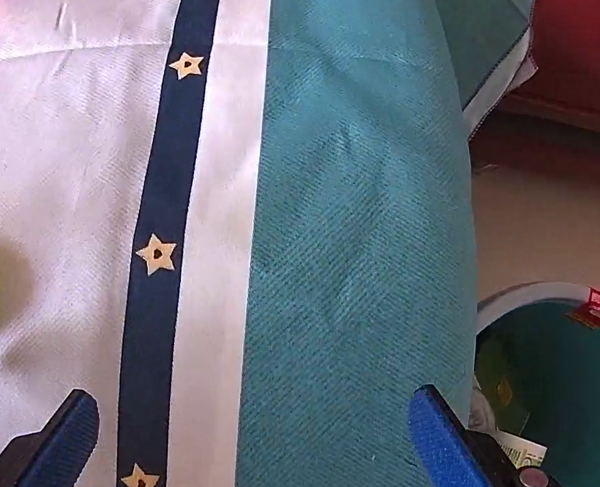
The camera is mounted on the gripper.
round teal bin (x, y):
596,387
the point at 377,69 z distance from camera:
182 mm
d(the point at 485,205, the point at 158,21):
649 mm
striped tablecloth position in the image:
328,181
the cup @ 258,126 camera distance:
no cup visible
